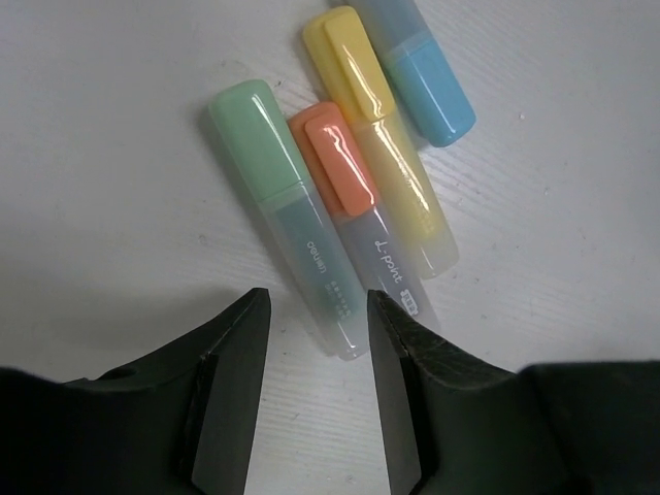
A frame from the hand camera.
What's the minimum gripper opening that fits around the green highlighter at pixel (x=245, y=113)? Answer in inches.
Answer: roughly 0.9 inches
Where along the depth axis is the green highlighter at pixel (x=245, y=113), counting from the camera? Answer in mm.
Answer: Roughly 143 millimetres from the viewpoint.
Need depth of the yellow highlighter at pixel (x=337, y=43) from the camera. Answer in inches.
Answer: Its depth is about 5.9 inches.
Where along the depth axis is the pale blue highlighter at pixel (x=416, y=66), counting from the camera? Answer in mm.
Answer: Roughly 161 millimetres.
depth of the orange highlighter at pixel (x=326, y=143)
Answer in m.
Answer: Close to 0.152 metres.
